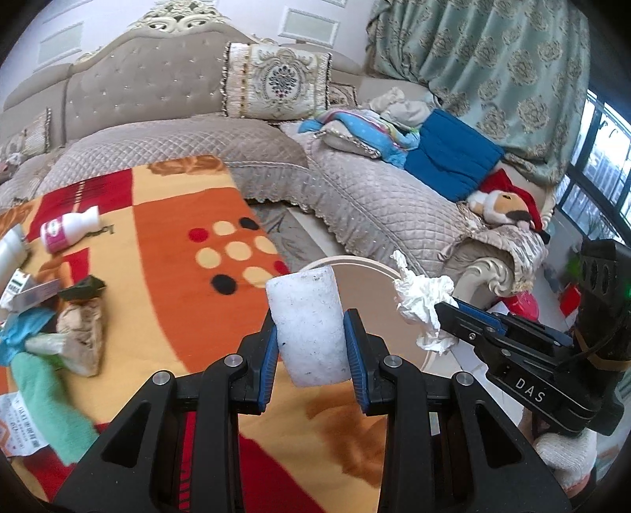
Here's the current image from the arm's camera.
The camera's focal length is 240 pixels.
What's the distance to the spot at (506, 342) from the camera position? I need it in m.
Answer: 0.101m
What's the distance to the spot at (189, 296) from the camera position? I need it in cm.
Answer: 24.0cm
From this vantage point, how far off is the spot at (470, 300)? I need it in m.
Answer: 0.629m
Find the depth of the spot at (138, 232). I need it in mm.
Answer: 286mm
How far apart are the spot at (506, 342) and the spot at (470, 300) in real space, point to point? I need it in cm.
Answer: 65.3cm
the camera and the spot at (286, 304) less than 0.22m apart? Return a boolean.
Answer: true
